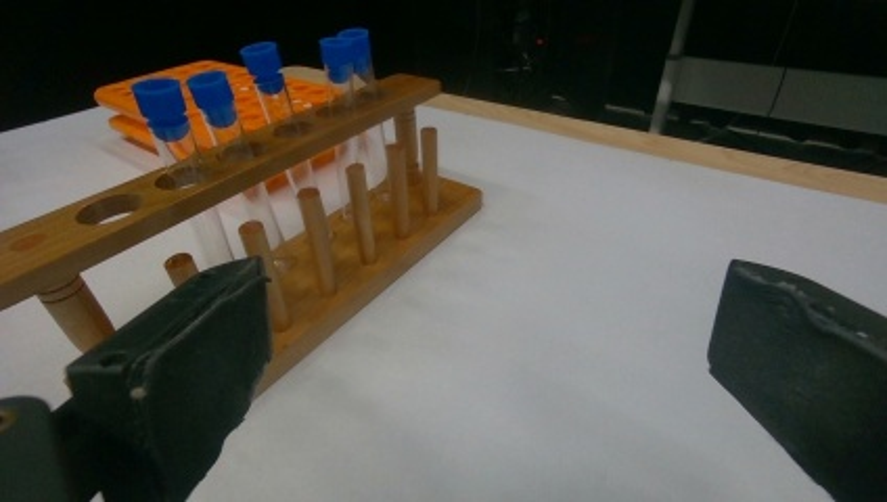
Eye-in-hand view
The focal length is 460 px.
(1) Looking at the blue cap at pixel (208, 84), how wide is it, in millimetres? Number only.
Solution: 15
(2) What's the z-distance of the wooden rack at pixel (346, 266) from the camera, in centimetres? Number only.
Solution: 25.2
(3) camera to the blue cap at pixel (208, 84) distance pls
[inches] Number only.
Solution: 7.0
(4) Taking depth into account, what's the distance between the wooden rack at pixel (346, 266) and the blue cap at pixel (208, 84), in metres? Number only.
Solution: 0.112
